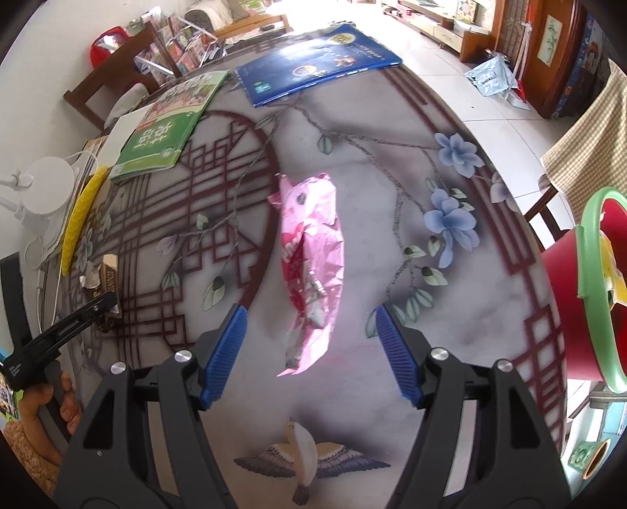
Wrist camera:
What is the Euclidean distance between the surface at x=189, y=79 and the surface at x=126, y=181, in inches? ~12.1 inches
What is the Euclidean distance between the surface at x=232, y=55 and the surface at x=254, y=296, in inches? ~22.5 inches
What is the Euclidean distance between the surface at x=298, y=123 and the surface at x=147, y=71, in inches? ~35.6 inches
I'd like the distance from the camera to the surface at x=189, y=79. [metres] ~0.416 metres
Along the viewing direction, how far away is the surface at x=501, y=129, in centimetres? ~109.6 centimetres
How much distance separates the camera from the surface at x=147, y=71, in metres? ~0.599 metres
